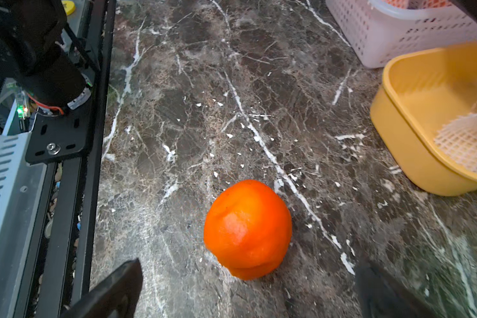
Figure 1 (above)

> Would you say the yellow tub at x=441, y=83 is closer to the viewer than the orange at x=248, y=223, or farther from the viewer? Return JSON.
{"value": "farther"}
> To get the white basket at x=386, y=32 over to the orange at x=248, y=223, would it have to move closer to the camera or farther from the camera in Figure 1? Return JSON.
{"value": "closer"}
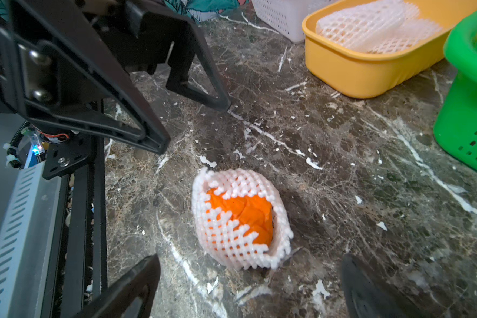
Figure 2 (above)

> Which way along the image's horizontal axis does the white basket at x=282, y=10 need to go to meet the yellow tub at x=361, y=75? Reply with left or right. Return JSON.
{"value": "right"}
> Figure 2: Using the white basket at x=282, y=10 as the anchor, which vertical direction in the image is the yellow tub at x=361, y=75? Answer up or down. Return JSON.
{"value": "down"}
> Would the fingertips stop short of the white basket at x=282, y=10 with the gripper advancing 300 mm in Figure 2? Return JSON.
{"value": true}
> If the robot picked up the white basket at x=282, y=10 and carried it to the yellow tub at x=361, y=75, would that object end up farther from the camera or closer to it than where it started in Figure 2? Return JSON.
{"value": "closer"}
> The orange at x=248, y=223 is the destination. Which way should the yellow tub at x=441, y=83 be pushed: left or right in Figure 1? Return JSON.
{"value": "left"}
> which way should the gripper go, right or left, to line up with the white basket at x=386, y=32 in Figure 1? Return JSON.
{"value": "right"}
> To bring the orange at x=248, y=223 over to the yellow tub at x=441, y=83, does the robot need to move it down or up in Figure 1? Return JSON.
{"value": "up"}
